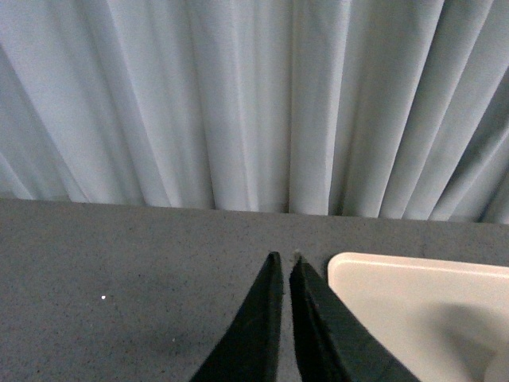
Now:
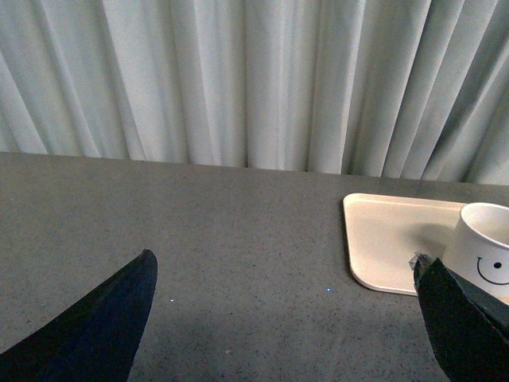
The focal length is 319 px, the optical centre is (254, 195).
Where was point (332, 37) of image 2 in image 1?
[307, 47]
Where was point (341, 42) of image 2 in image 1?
[320, 55]
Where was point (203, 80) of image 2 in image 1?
[142, 109]
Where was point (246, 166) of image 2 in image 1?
[213, 206]
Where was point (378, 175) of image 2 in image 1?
[376, 216]
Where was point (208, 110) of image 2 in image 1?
[154, 144]
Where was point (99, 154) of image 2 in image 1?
[32, 196]
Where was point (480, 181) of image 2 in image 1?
[505, 222]
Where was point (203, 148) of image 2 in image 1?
[155, 189]
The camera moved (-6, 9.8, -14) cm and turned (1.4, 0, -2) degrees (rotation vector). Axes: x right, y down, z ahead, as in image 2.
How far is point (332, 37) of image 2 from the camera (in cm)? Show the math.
Match in image 1: (307, 47)
Lens distortion: small
Corrected for the turn = (307, 47) rotated by (-1.4, 0, 2) degrees = (311, 58)
Disparity in x = 311 - 332 = -21 px
Pixels from centre = 311 - 254 = 57 px
Depth = (focal length * move right - pixels from centre * move ahead) / disparity = (319 * (-6) - 57 * (-14)) / (-21) = (-1914 - (-798)) / (-21) = -1116 / (-21) = 53.1 cm
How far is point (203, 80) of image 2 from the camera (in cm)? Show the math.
Match in image 1: (142, 109)
Lens distortion: small
Corrected for the turn = (142, 109) rotated by (-1.4, 0, 2) degrees = (146, 113)
Disparity in x = 146 - 203 = -57 px
Pixels from centre = 146 - 254 = -108 px
Depth = (focal length * move right - pixels from centre * move ahead) / disparity = (319 * (-6) - (-108) * (-14)) / (-57) = (-1914 - 1512) / (-57) = -3426 / (-57) = 60.1 cm
